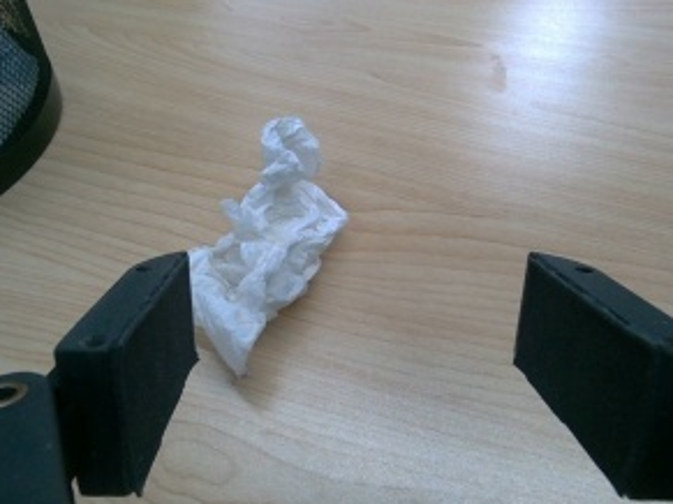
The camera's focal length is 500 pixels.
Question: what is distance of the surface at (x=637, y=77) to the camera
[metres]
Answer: 0.290

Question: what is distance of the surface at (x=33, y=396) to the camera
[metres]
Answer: 0.061

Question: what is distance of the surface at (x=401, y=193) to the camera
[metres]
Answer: 0.231

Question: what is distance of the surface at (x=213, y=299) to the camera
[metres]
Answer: 0.166

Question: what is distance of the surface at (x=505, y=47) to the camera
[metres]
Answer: 0.312

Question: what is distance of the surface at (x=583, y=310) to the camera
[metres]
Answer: 0.083

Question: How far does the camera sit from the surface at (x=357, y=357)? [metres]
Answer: 0.179

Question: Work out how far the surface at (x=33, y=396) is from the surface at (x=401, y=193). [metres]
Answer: 0.188

